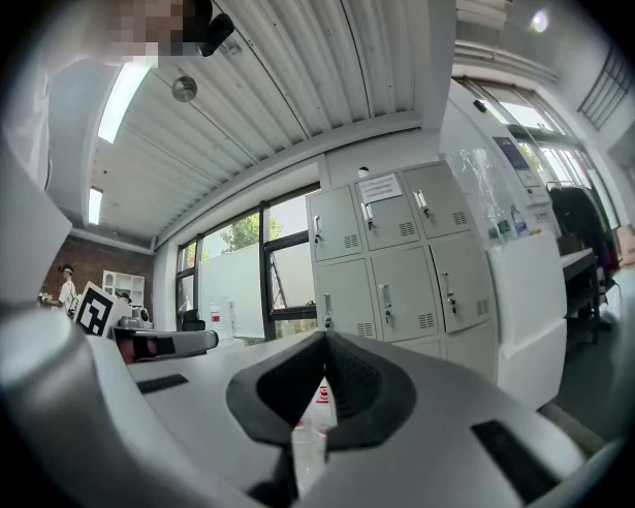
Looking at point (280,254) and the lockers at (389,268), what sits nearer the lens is the lockers at (389,268).
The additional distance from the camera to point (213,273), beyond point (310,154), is eighty-six centimetres.
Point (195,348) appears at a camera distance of fifteen centimetres.
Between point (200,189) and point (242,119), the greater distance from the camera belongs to point (200,189).
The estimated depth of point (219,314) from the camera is one hundred thirty-eight centimetres.
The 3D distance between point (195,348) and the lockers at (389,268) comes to seventy-five centimetres.
